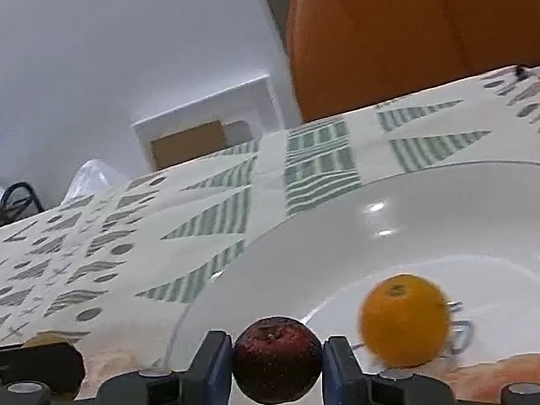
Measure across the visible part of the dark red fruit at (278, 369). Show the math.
True size ≈ 2.0 cm
Edges: (278, 316), (278, 404)
Size in the image = 404 - 316 = 88 px
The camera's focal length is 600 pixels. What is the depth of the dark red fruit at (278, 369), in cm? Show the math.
Distance = focal length × true size / size in the image = 600 × 2.0 / 88 = 13.6 cm
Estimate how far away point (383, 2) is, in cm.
76.8
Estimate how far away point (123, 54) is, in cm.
179.1
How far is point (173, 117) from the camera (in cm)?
183.4
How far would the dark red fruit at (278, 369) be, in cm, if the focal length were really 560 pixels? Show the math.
Distance = focal length × true size / size in the image = 560 × 2.0 / 88 = 12.7 cm
